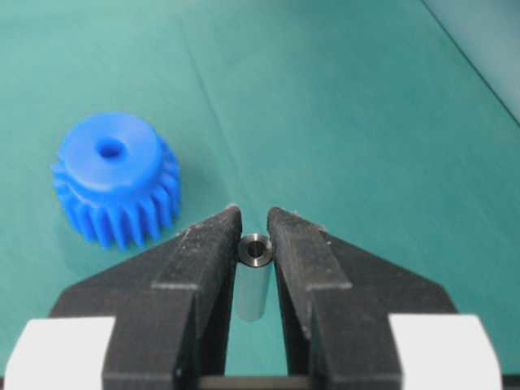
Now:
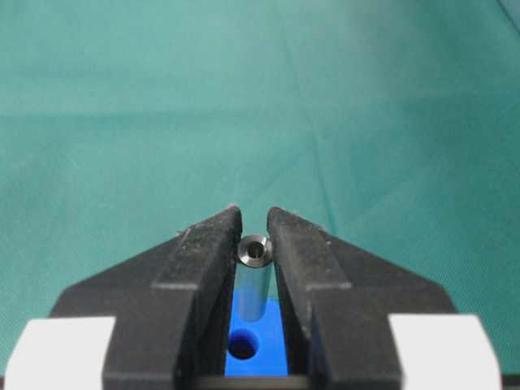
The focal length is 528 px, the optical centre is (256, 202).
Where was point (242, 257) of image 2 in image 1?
moved
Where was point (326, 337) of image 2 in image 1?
on the gripper
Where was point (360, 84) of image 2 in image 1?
out of view
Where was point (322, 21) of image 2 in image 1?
out of view
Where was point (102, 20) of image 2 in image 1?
out of view
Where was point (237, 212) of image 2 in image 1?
on the gripper
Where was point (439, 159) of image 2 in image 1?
[296, 28]
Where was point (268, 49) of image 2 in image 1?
out of view
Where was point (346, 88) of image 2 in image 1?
out of view
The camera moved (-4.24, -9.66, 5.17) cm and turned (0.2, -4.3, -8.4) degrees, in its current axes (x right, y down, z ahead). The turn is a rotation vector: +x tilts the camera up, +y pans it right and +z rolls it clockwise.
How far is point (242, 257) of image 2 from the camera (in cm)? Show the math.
In image 1: it moved, so can't triangulate
Depth by eye ≈ 14.3 cm
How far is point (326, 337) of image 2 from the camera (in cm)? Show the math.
In image 1: it moves with the camera, so can't triangulate
Depth by eye ≈ 7.9 cm
